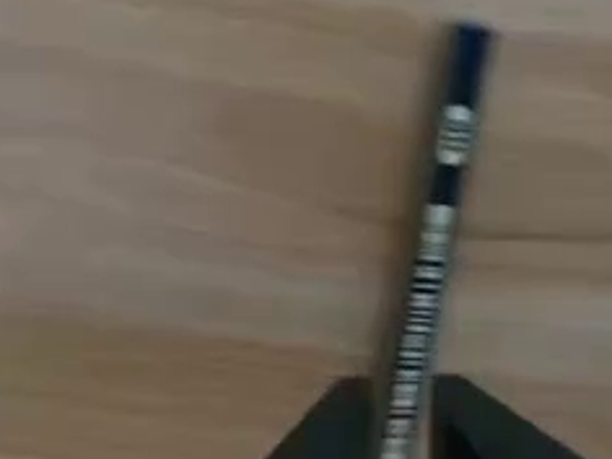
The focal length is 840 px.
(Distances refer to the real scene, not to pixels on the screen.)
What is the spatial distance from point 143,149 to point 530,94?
2.27 inches

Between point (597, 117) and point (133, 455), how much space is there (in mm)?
89

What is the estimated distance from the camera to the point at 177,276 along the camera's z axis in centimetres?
13.0

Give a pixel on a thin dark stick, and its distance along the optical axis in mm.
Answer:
(423,242), 127 mm

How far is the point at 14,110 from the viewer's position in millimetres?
126

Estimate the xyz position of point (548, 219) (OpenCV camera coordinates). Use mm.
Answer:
(37, -2, 126)

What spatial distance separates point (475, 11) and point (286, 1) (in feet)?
0.090

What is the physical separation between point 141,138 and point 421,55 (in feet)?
0.141

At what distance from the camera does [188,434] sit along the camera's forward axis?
0.437ft

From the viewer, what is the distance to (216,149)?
127 millimetres

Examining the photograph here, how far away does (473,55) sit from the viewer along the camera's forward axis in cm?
12.2

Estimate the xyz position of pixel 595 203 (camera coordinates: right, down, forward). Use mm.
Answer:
(44, -4, 126)

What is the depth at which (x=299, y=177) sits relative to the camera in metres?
0.127

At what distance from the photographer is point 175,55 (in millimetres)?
125

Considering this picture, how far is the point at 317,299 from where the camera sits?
0.130 m
